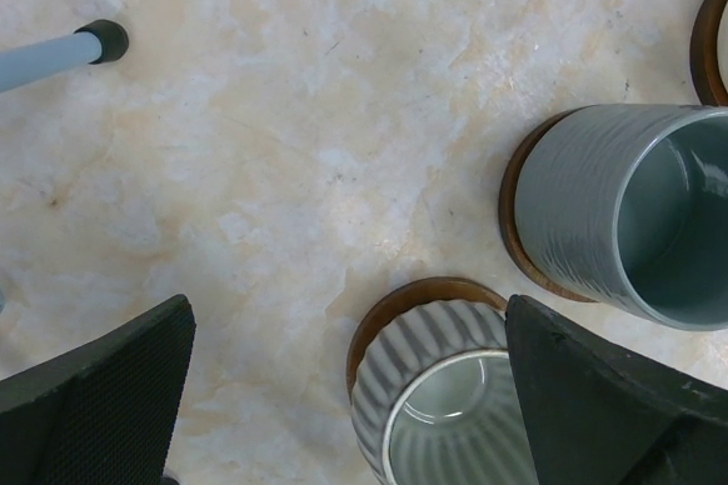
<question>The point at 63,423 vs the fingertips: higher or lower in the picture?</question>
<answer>lower</answer>
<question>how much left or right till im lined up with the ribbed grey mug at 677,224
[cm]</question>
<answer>18.0 right</answer>
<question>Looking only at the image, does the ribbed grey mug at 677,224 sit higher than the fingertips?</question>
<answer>yes</answer>
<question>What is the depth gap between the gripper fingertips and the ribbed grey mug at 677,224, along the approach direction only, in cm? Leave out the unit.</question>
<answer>11.5</answer>
